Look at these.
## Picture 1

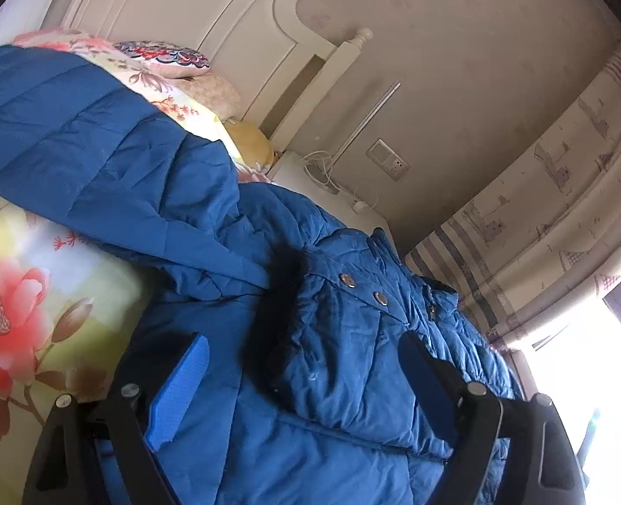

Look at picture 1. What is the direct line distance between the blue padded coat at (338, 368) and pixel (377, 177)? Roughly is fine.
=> Roughly 102cm
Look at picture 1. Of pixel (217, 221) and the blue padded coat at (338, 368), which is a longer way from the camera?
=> Pixel (217, 221)
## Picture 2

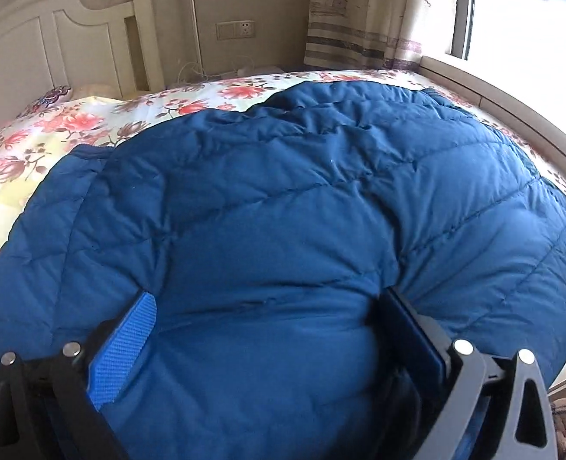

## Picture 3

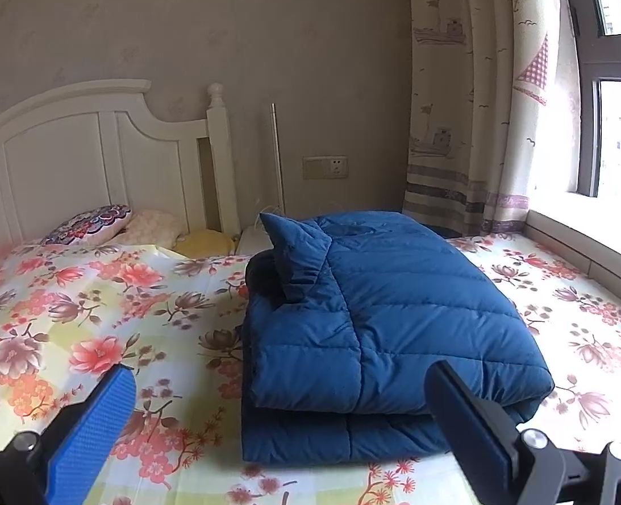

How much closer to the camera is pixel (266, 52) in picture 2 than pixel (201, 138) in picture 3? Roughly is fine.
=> 16cm
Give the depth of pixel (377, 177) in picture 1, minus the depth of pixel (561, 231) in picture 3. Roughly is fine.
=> 44cm
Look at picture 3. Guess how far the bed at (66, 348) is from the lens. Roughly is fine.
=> Roughly 36cm
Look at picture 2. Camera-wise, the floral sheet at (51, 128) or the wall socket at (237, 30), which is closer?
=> The floral sheet
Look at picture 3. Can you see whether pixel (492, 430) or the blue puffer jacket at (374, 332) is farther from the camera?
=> The blue puffer jacket at (374, 332)
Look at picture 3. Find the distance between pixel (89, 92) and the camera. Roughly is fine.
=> Roughly 109cm
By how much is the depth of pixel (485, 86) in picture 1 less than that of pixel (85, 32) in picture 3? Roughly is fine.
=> 29cm
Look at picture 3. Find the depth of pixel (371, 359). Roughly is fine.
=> Roughly 21cm
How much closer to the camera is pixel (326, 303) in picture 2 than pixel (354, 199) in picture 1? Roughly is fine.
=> 89cm
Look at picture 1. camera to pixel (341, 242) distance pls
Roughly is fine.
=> Roughly 27cm
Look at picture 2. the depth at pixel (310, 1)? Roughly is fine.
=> Roughly 77cm
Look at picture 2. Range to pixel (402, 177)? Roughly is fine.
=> Roughly 14cm
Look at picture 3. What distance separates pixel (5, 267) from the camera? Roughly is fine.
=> Roughly 51cm
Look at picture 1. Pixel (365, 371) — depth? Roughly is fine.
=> Roughly 13cm
